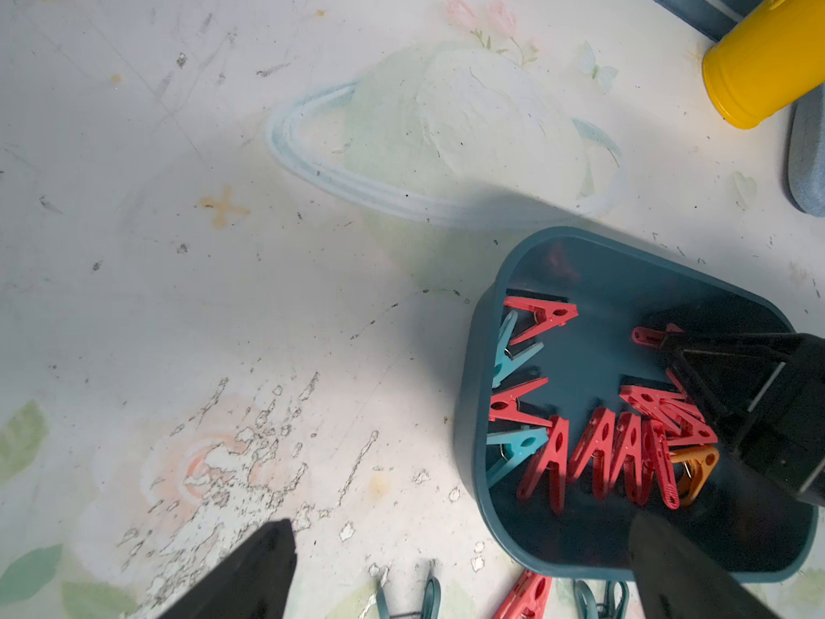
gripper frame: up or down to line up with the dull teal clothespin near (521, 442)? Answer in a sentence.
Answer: For pointing at the dull teal clothespin near (521, 442), the required vertical shift in gripper coordinates is down.
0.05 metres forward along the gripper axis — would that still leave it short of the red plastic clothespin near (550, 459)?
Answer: Yep
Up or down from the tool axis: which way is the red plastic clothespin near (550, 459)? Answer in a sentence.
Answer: In the gripper frame, the vertical direction toward the red plastic clothespin near (550, 459) is down.
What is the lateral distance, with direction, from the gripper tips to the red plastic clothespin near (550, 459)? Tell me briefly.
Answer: Roughly 0.056 metres right for the red plastic clothespin near (550, 459).
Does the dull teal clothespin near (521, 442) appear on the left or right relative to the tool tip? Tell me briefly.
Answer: Hmm, right.
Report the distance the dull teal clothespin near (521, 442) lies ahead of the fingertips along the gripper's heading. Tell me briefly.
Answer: Still 0.107 metres.
